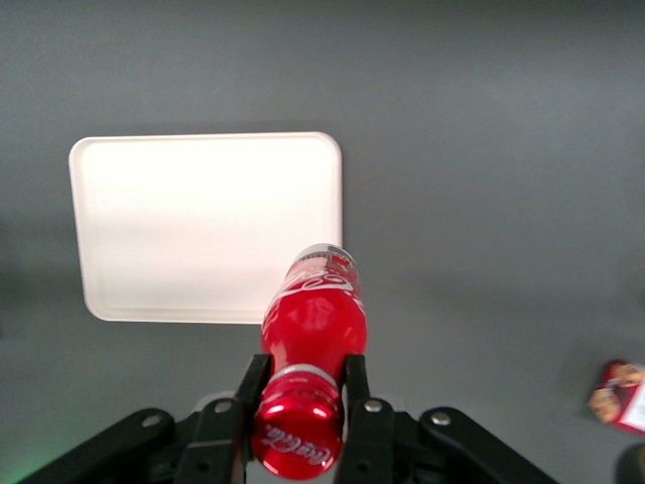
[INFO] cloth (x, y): no cloth in view
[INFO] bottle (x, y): (314,315)
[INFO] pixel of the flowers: not found
